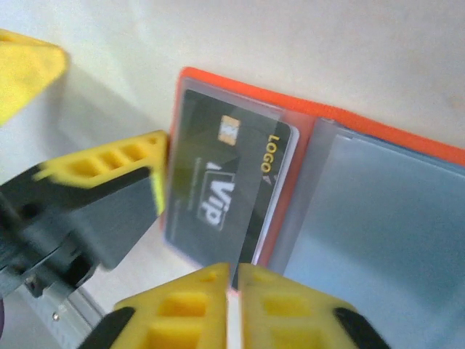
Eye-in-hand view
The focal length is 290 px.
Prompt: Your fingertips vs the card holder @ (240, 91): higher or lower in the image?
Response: lower

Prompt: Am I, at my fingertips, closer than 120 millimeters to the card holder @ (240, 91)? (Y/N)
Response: Y

